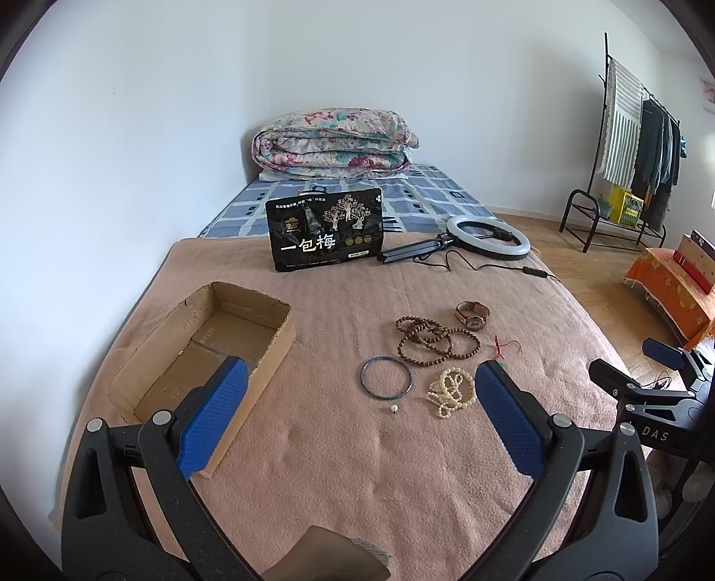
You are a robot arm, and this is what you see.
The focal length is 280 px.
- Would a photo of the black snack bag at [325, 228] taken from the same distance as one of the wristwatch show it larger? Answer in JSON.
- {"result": "yes"}
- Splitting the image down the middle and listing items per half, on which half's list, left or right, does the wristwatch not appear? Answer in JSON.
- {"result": "left"}
